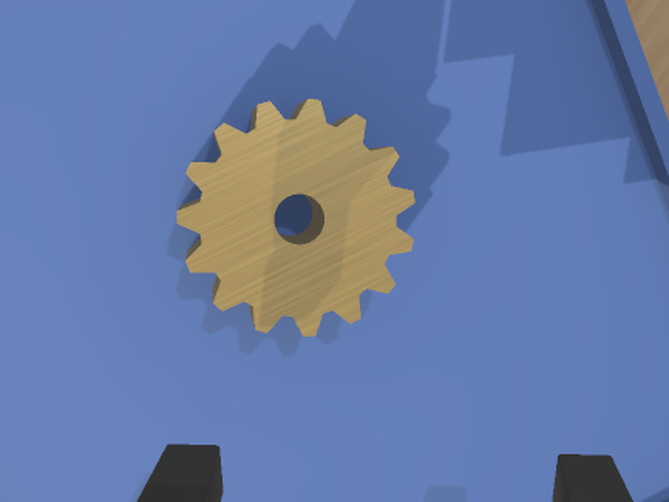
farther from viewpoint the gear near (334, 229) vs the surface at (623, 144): surface at (623, 144)
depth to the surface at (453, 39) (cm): 22.4
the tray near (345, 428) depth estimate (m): 0.230
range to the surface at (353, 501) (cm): 23.2
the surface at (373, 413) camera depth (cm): 23.0
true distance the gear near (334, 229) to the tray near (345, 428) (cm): 5.9
